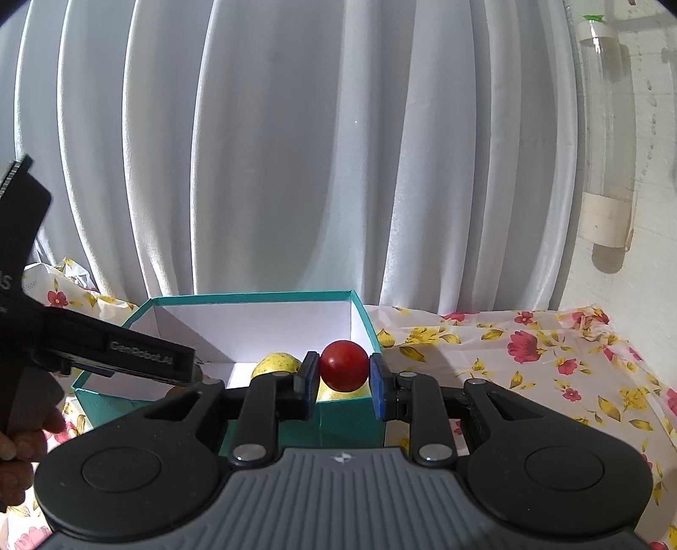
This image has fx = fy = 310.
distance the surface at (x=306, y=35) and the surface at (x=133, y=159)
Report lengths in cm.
about 34.1cm

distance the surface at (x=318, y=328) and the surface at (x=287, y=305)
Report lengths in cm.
about 5.3cm

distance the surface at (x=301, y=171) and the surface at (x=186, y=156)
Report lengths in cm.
about 19.8cm

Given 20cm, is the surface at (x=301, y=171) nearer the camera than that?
no

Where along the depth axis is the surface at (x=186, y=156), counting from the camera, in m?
about 0.444m

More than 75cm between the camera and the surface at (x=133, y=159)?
no

